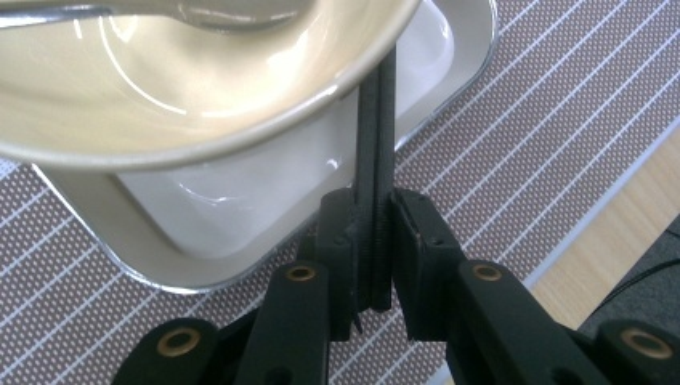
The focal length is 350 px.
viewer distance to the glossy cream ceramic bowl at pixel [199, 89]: 11.4 centimetres.
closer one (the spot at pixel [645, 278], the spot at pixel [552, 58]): The spot at pixel [552, 58].
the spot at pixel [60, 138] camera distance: 6.4 centimetres.
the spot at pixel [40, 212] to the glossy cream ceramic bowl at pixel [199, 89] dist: 7.0 centimetres.
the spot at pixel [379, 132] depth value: 9.5 centimetres.
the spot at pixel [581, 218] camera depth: 14.2 centimetres.
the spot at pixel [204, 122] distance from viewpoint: 11.2 centimetres.
